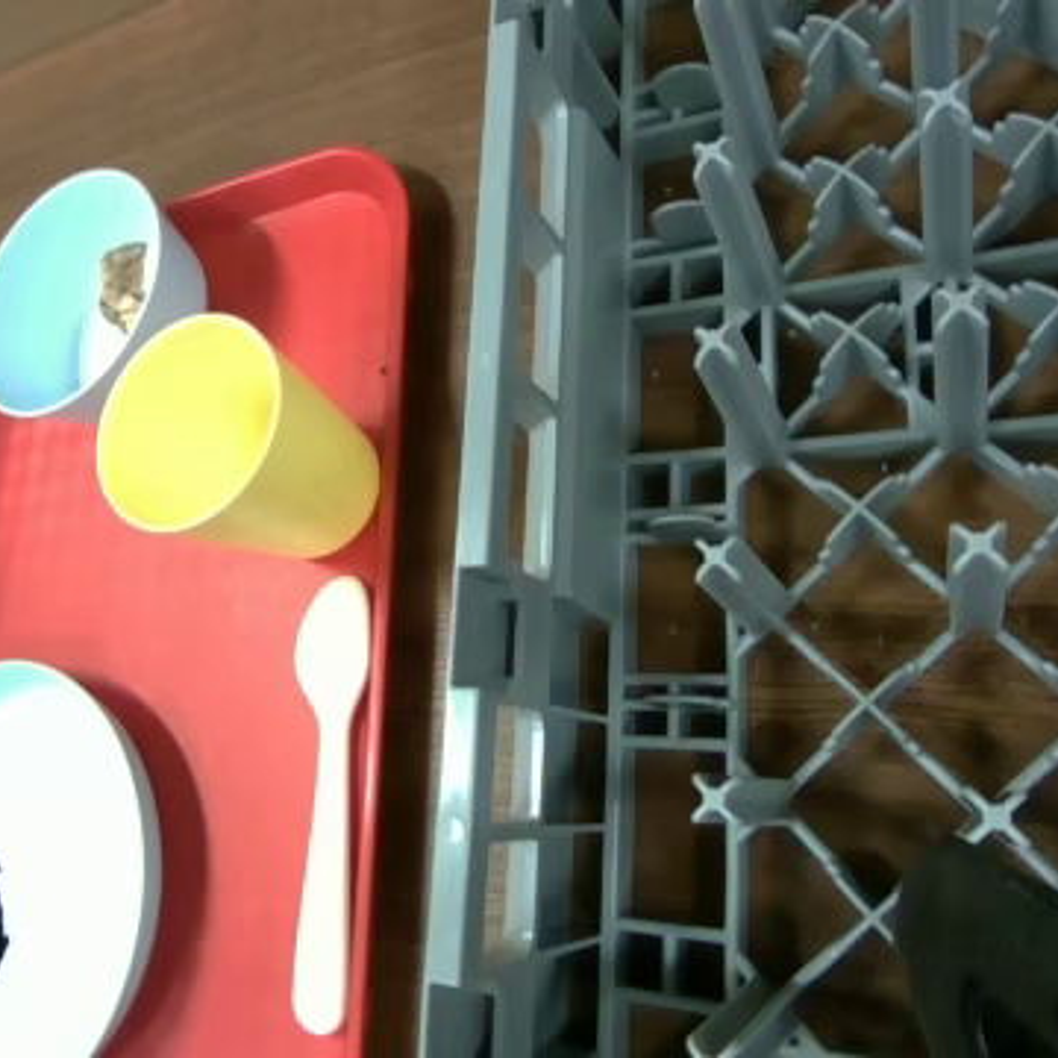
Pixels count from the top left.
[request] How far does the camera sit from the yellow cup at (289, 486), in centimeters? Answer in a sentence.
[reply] From the lens, the yellow cup at (289, 486) is about 31.3 cm away.
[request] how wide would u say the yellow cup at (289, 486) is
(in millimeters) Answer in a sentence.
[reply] The real-world width of the yellow cup at (289, 486) is close to 95 mm.
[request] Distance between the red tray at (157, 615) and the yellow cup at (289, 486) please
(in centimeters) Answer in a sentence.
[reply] Taking depth into account, the red tray at (157, 615) and the yellow cup at (289, 486) are 13.2 cm apart.
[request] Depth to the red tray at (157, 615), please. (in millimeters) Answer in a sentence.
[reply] In camera coordinates, the red tray at (157, 615) has a depth of 410 mm.
